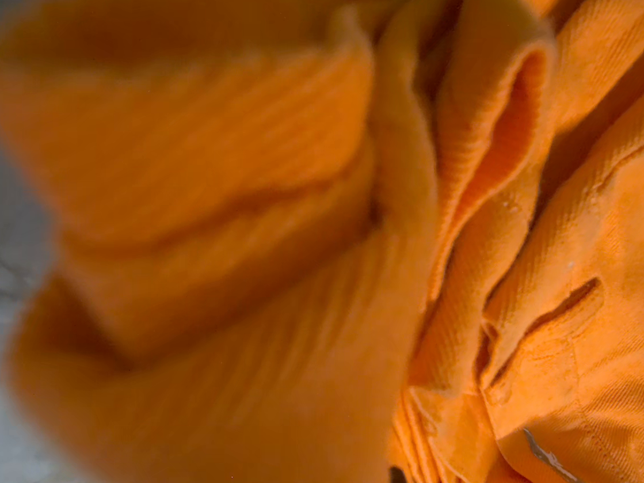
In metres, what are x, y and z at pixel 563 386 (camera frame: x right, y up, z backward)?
(0.108, -0.061, -0.159)

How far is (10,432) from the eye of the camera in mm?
116

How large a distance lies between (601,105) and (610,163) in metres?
0.017

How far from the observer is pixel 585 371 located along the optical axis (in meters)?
0.161

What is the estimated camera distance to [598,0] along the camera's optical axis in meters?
0.095

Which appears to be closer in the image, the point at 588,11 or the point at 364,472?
the point at 364,472

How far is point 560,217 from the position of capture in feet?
0.375

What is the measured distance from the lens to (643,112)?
0.377ft

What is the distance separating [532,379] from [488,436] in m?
0.030

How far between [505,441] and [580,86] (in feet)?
0.448

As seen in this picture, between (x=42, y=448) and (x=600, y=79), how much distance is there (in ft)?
0.638

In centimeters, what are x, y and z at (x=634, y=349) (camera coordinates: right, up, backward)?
(14.8, -4.7, -16.4)

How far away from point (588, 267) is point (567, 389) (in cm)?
5.7

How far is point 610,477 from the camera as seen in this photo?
0.552 feet

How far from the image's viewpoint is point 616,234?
0.456 feet

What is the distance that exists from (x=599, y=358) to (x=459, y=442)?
0.080 m

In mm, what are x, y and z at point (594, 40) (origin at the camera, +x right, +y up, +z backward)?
(75, 51, -101)

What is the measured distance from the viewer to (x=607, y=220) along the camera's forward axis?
13.2 cm

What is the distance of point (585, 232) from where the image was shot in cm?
11.6
